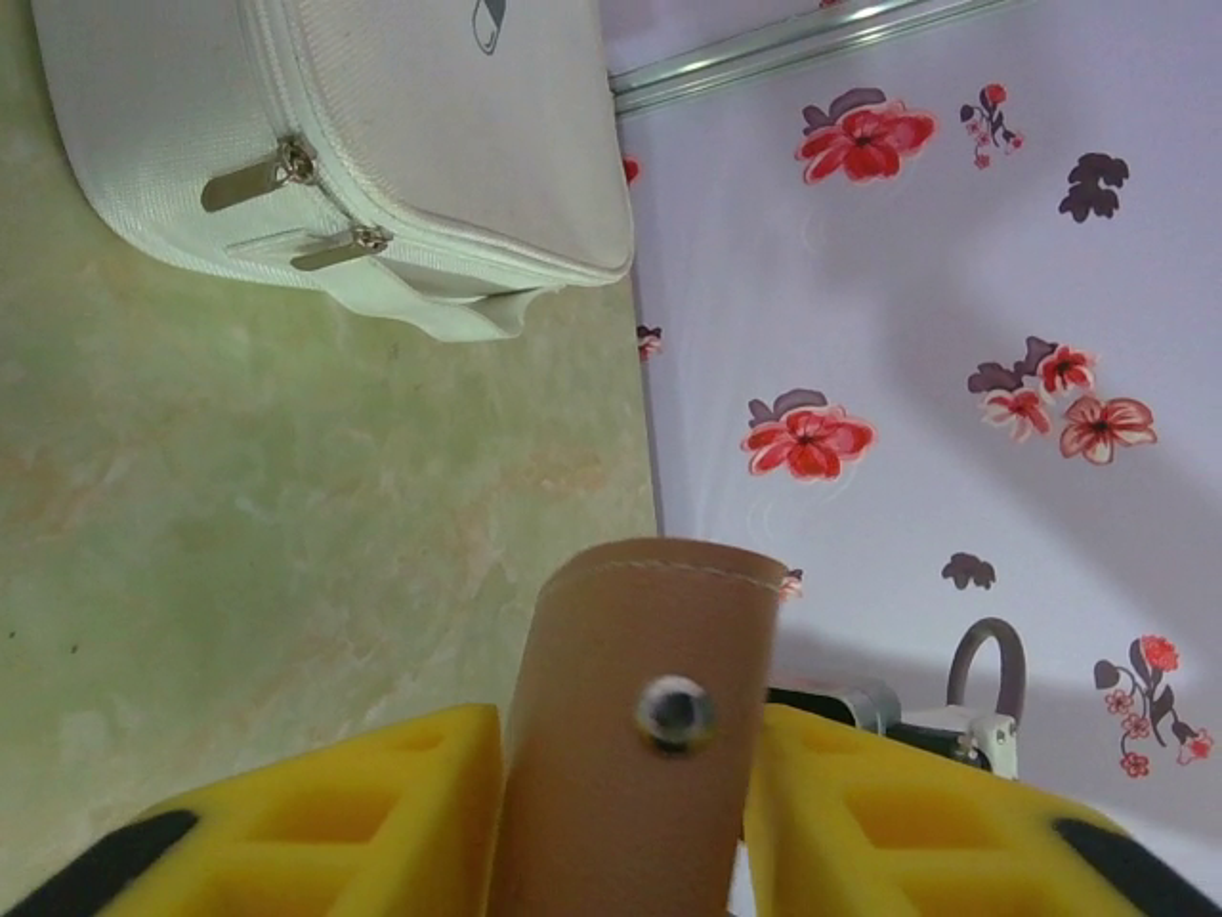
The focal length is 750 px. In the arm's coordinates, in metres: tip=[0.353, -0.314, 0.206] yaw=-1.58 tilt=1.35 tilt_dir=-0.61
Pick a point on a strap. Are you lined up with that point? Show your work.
Strap: at (640, 633)
Going straight down, the gripper lands: left of the picture
Gap right in the picture ≈ -0.021 m, ignoring height (the point only appears right of the landing spot because of the viewpoint)
Gap up in the picture ≈ 0.003 m
Picture right, in the arm's axes = (cos(yaw), sin(yaw)) = (cos(-1.58), sin(-1.58)) = (-0.009, -1.000)
Picture up, in the arm's axes = (-sin(yaw), cos(yaw)) = (1.000, -0.009)
Move = gap right × picture right + gap up × picture up = -0.021 × (-0.009, -1.000) + 0.003 × (1.000, -0.009) = (0.003, 0.021) m
Target = tip + move = (0.353, -0.314) + (0.003, 0.021) = (0.356, -0.293) m
Length of the move = √(0.003² + 0.021²) = 0.021 m
Lined up (within 0.02 m)? 0.021 ≥ 0.02, so no
